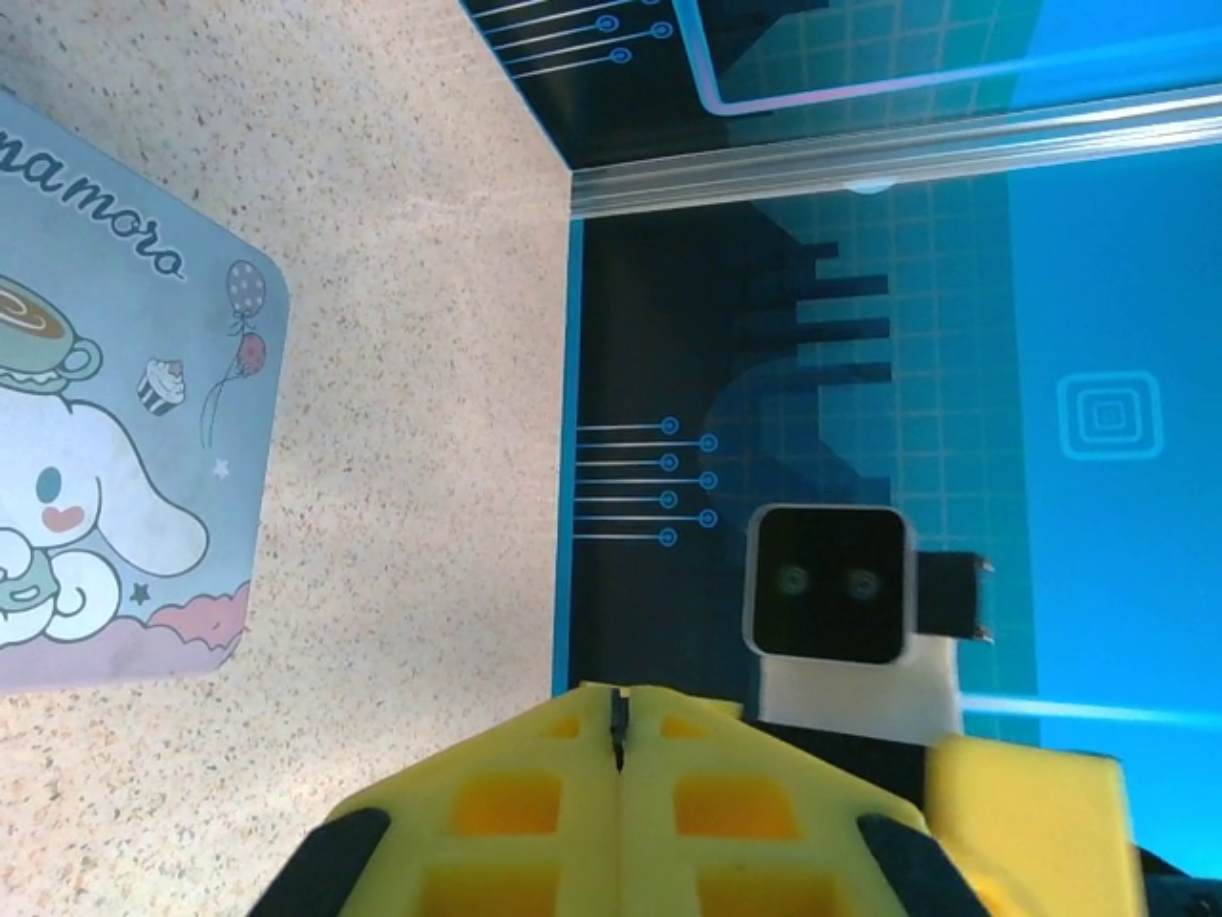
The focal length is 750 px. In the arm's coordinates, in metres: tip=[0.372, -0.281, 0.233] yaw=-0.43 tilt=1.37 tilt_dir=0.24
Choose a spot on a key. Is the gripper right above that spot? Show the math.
Key: pixel (617, 711)
Going straight down, the gripper lands: left of the picture
Offset right in the picture ~ -0.012 m (as if seen from straight overhead; perspective puts the point's pixel right of the landing spot)
Offset up in the picture ~ 0.003 m
Picture right, in the arm's axes = (cos(yaw), sin(yaw)) = (cos(-0.43), sin(-0.43)) = (0.909, -0.417)
Picture up, in the arm's axes = (-sin(yaw), cos(yaw)) = (0.417, 0.909)
Move = offset right * picture right + offset up * picture up = -0.012 * (0.909, -0.417) + 0.003 * (0.417, 0.909) = (-0.010, 0.008) m
Target = tip + move = (0.372, -0.281) + (-0.010, 0.008) = (0.362, -0.273) m
Distance to move = sqrt((-0.010)**2 + 0.008**2) = 0.013 m
Lined up (within 0.02 m)? 0.013 < 0.02, so yes
